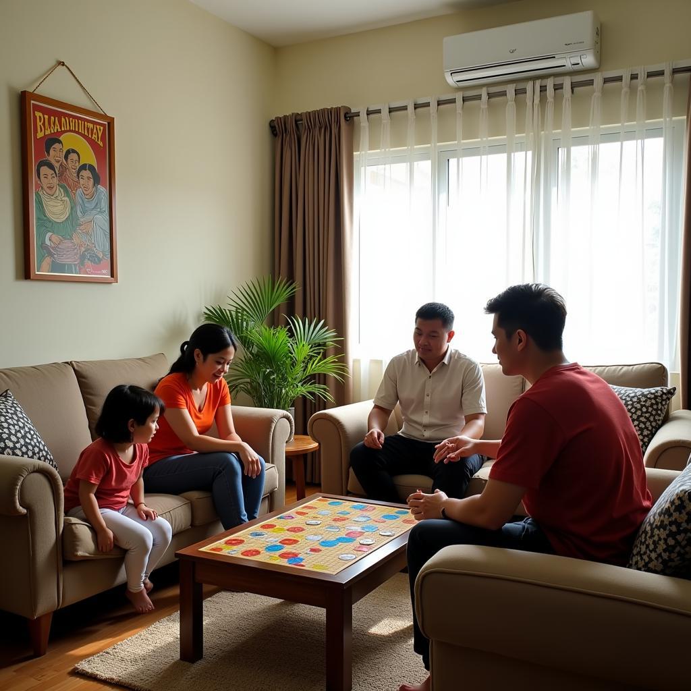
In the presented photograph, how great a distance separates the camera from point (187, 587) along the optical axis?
2268mm

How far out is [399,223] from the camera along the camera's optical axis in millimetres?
4469

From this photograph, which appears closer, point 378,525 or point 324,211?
point 378,525

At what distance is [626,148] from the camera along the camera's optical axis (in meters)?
3.81

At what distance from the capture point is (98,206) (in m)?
3.47

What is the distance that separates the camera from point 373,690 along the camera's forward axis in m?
2.12

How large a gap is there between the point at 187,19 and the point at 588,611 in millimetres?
3826

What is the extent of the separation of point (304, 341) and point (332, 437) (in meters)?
0.93

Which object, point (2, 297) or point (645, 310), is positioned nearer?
point (2, 297)

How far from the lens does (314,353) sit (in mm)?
4379

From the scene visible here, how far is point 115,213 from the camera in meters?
3.59

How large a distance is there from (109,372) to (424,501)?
188 cm

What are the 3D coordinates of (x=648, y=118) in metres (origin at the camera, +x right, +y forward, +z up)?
(1.60, 3.79, 1.20)

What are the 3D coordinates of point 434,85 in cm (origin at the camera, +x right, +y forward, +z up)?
(54, 435, 158)

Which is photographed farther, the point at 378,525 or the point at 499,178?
the point at 499,178

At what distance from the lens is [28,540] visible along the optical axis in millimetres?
2277

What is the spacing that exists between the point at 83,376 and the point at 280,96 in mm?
2616

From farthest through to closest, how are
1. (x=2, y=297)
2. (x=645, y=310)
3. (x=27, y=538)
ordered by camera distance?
1. (x=645, y=310)
2. (x=2, y=297)
3. (x=27, y=538)

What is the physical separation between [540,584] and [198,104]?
353 centimetres

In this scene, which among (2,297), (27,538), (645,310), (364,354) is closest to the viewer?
(27,538)

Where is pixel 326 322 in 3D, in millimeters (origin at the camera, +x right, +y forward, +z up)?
(-124, 4629, 150)

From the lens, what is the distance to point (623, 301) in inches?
151

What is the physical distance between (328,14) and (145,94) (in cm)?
127
